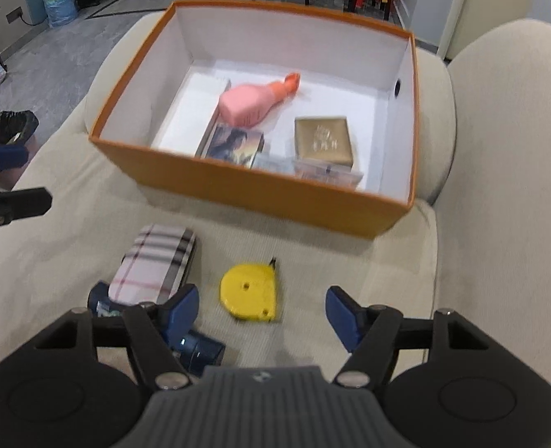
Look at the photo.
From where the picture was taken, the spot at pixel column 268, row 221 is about 323 millimeters away.
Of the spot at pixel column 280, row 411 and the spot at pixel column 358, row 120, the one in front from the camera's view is the spot at pixel column 280, row 411.
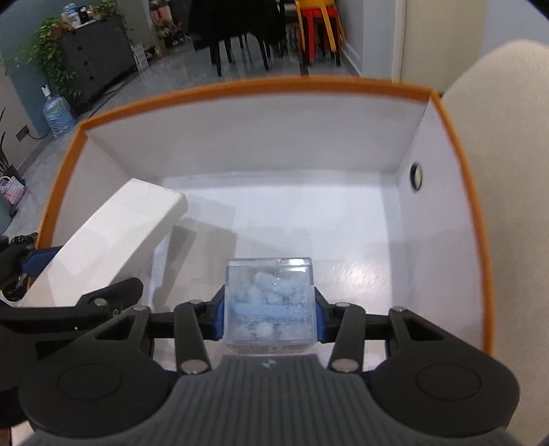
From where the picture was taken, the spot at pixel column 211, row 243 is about 239 millimeters away.
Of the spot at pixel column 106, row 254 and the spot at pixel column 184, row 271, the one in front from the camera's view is the spot at pixel column 106, row 254.
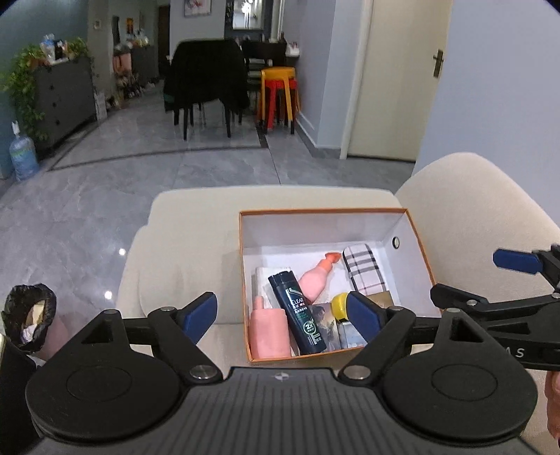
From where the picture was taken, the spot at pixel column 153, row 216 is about 485 millimeters away.
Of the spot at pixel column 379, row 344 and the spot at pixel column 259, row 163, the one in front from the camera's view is the spot at pixel column 379, row 344.
